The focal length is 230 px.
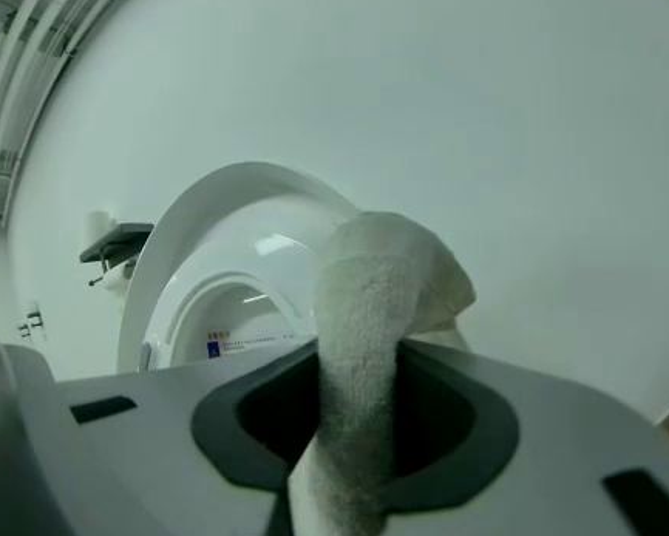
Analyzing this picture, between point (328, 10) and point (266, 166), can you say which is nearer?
point (266, 166)

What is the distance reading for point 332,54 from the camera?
0.33 metres

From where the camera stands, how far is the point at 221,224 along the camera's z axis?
0.896 feet

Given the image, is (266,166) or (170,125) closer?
(266,166)

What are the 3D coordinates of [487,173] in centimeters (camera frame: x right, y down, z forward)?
(23.9, -14.1, 29.7)

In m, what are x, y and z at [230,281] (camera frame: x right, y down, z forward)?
(-0.098, 0.015, 0.217)

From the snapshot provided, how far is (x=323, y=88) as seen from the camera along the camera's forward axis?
0.34 metres

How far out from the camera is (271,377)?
73mm

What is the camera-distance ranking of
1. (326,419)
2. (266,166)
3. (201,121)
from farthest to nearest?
(201,121) > (266,166) > (326,419)

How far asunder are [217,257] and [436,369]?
0.22 metres

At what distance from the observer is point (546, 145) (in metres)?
0.26

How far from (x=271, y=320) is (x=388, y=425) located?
0.18 metres

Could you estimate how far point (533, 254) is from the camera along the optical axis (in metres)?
0.29

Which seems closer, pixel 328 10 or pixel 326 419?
pixel 326 419

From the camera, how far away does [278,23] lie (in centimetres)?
33.9

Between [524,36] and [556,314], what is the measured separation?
523 millimetres

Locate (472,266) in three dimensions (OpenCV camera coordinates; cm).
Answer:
(20.7, 0.3, 31.9)

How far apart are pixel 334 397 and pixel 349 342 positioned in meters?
0.03

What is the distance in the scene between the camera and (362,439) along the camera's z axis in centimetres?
8.9

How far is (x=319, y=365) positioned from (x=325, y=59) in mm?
486

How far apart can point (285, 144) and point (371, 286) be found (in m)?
0.37

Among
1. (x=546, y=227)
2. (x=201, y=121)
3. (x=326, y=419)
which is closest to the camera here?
(x=326, y=419)

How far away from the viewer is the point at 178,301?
228 mm
